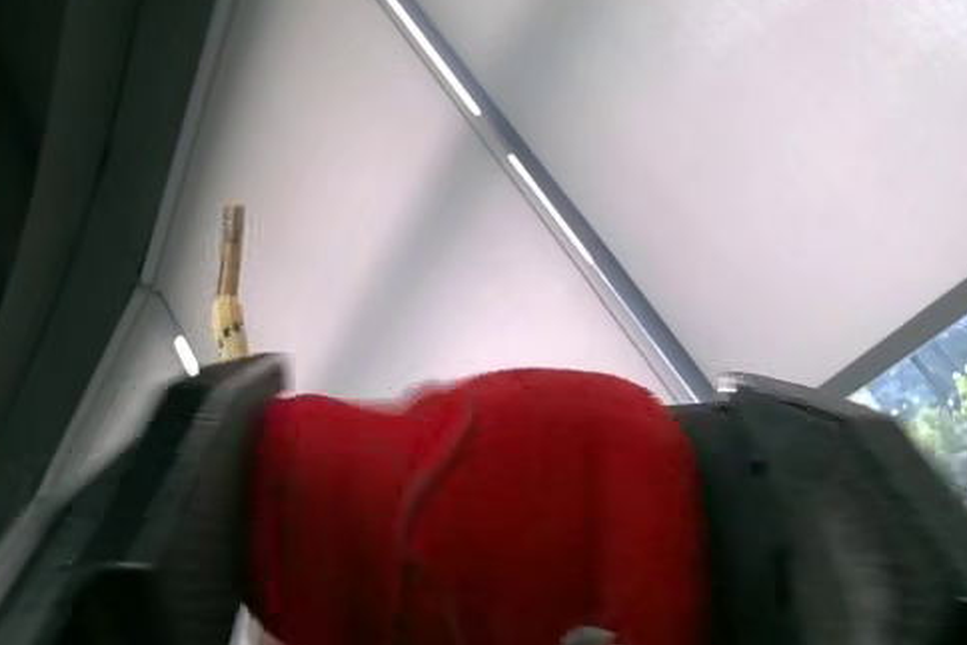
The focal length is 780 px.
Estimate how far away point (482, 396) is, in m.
0.09
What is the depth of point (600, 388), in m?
0.09
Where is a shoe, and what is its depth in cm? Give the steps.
Pixel: (476, 536)
Edge pixels: (249, 573), (703, 542)
Size in the image = sqrt((703 - 249)^2 + (573 - 542)^2) = 455 px
True size: about 4.9 cm
Depth = focal length * true size / size in the image = 780 * 4.9 / 455 = 8.4 cm
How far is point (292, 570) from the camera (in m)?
0.08
